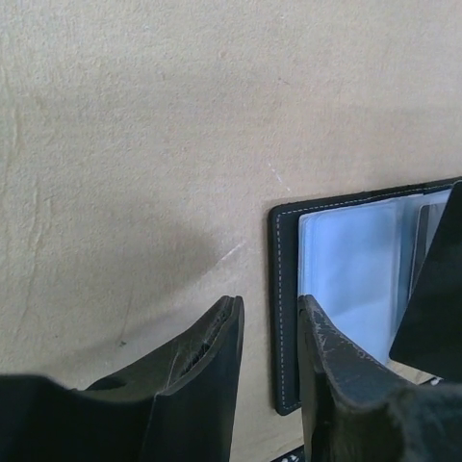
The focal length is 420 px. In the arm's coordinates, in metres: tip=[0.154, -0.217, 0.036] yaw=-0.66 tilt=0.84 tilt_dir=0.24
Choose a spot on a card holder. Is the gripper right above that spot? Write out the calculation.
Card holder: pixel (354, 238)
Spot straight below the gripper: (229, 282)
Offset right in the picture ≈ 0.063 m
Offset up in the picture ≈ 0.013 m
Picture right, in the arm's axes = (cos(yaw), sin(yaw)) = (cos(-0.66), sin(-0.66)) = (0.790, -0.613)
Picture up, in the arm's axes = (-sin(yaw), cos(yaw)) = (0.613, 0.790)
Move = offset right · picture right + offset up · picture up = 0.063 · (0.790, -0.613) + 0.013 · (0.613, 0.790) = (0.058, -0.028) m
Goal = tip + move = (0.154, -0.217) + (0.058, -0.028) = (0.212, -0.245) m
Length of the move = √(0.058² + (-0.028)²) = 0.064 m
Lined up (within 0.02 m)? 0.064 ≥ 0.02, so no
